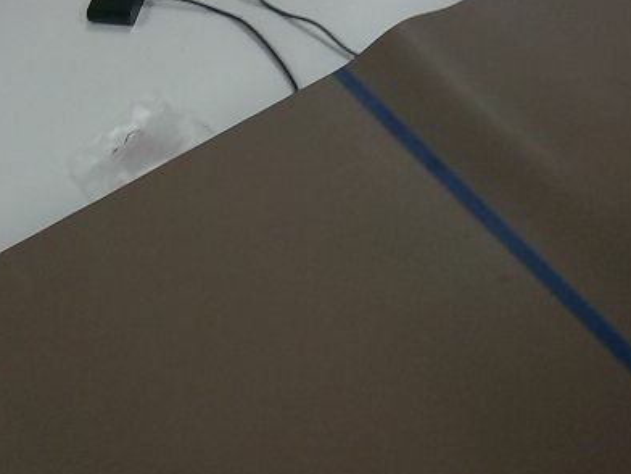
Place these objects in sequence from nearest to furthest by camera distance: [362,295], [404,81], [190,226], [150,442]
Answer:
[150,442], [362,295], [190,226], [404,81]

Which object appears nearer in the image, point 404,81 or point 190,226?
point 190,226

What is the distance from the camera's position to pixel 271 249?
40.6 cm

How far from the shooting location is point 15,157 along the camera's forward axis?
55.1 centimetres

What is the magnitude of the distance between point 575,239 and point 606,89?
0.10m

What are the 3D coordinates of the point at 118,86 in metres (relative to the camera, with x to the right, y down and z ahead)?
(-0.158, -0.121, 0.586)

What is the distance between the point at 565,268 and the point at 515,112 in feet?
0.33

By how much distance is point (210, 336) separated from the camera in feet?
1.26

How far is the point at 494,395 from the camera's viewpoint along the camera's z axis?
0.36 m

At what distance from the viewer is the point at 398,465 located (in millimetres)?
349

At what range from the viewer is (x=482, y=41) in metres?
0.47

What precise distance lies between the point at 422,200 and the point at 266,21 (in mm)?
272

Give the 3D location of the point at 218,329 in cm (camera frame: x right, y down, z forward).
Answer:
(-5.0, 4.8, 38.6)

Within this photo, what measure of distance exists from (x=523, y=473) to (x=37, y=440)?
230 millimetres

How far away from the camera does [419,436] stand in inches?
13.97

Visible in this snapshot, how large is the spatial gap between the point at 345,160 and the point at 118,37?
0.947ft

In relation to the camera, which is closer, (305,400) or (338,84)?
(305,400)

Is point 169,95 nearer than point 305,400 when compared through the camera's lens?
No

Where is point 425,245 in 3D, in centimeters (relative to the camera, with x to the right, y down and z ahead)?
(5.8, 0.5, 40.1)

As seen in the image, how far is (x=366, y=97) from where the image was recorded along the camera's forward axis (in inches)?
17.81

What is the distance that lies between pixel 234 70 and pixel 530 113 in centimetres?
24.7

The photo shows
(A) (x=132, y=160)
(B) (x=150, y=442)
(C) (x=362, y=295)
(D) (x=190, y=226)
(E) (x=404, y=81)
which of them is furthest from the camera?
(A) (x=132, y=160)

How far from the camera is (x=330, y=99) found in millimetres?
453
